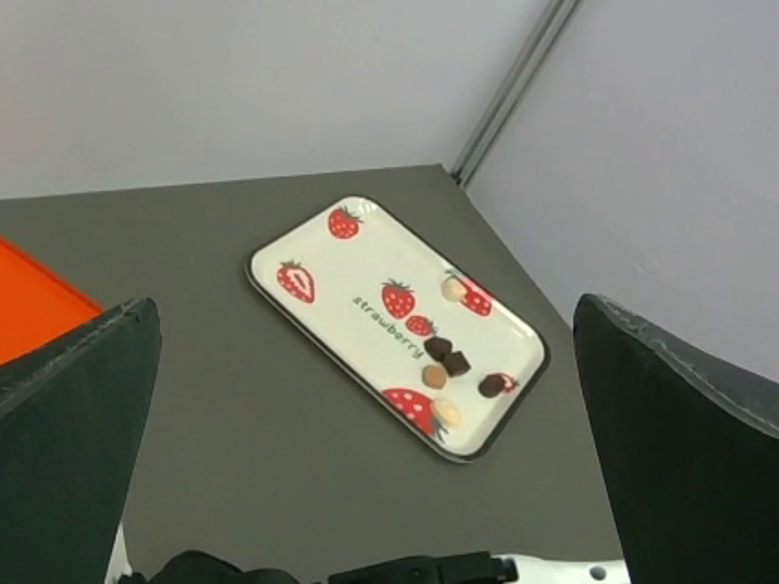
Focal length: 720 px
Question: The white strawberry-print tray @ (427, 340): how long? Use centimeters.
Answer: 35.2 centimeters

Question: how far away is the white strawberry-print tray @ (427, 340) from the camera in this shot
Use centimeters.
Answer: 88.4 centimeters

